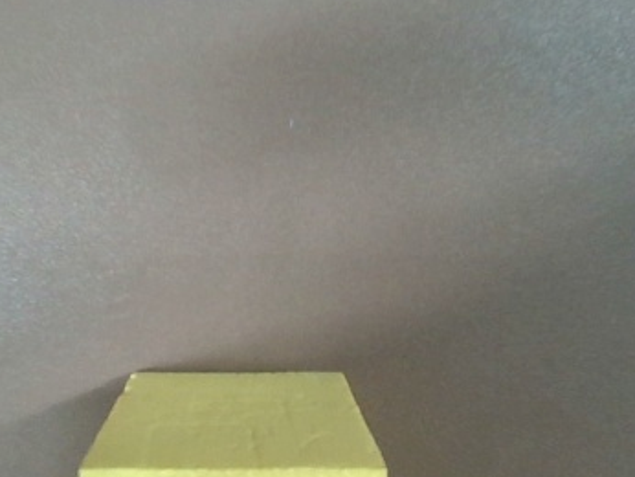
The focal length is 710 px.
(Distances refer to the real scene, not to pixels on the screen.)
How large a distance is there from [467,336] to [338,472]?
0.078 m

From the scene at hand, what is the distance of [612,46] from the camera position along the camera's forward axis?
196 millimetres

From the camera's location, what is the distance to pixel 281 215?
19.4 centimetres

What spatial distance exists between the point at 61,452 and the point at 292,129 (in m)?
0.112

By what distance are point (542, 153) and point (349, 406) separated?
0.281 feet

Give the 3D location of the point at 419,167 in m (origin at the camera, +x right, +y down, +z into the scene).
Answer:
(0.027, -0.018, 0.195)

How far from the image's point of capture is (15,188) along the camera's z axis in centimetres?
18.7

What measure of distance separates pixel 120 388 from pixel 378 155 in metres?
0.096

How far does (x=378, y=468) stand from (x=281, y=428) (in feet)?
0.093

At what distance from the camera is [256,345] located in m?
0.197

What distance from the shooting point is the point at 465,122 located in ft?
0.640

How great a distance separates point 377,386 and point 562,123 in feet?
0.283

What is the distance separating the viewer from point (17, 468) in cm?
19.5

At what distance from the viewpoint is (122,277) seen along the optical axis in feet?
0.629

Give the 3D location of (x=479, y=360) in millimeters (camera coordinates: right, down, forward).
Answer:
(46, 35, 202)

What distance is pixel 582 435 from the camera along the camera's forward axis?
0.679ft

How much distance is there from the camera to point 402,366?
0.201 m

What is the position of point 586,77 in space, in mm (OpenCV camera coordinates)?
(70, -41, 196)
